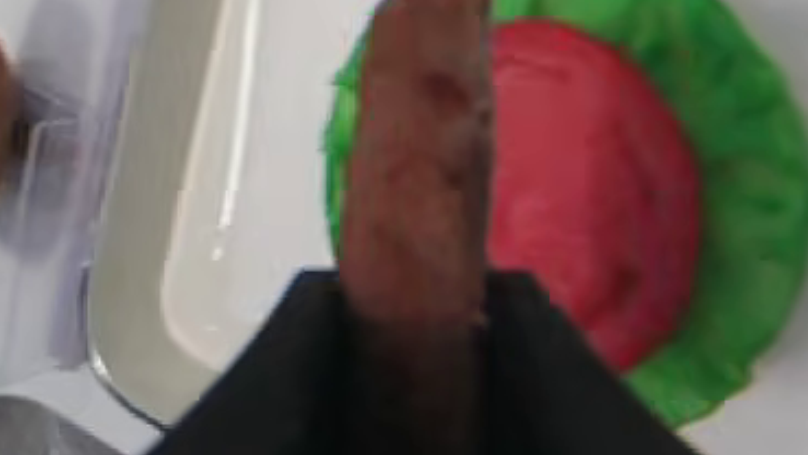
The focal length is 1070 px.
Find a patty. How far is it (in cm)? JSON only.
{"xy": [414, 289], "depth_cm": 10.2}
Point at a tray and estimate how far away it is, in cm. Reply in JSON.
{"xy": [202, 180], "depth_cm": 32.9}
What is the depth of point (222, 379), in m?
0.09
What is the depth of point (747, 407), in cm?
25.3
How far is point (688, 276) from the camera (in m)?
0.23
